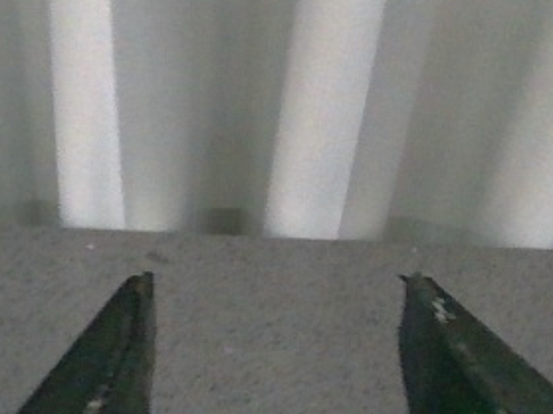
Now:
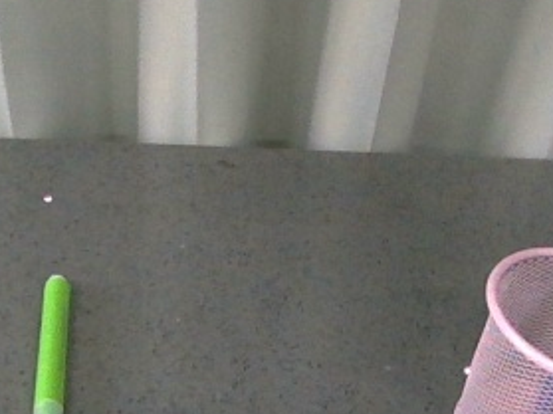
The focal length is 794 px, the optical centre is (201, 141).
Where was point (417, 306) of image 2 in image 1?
out of view
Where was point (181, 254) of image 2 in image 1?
hidden
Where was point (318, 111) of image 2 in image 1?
[274, 190]
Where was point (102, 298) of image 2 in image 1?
out of view
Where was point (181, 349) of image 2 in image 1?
out of view
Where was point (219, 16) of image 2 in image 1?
[144, 83]
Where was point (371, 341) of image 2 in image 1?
out of view
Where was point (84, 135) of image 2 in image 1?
out of view
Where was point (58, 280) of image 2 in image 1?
out of view
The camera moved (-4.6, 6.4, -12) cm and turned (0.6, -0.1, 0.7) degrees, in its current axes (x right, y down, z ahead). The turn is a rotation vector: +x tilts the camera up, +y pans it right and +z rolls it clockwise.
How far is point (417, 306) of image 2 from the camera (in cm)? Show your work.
Match in image 1: out of view, so can't triangulate
Depth ≈ 51.0 cm
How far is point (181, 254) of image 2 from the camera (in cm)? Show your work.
Match in image 1: hidden, so can't triangulate
Depth ≈ 54.3 cm
